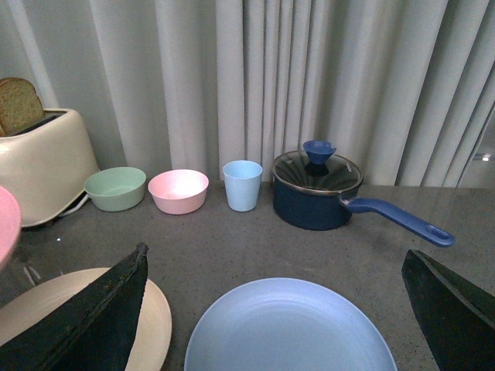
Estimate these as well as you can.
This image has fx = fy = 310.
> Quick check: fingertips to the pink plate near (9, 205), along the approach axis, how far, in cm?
21.3
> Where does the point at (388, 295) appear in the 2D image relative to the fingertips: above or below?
below
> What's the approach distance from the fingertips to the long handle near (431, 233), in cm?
25.0
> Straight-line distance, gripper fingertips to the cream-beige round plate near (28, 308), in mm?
413
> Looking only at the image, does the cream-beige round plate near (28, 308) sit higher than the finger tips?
no
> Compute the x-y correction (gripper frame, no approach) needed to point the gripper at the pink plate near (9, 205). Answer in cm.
left by 27.8 / down by 11.9
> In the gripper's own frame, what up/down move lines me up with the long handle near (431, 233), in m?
down by 0.187
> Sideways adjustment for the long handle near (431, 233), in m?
right by 0.238
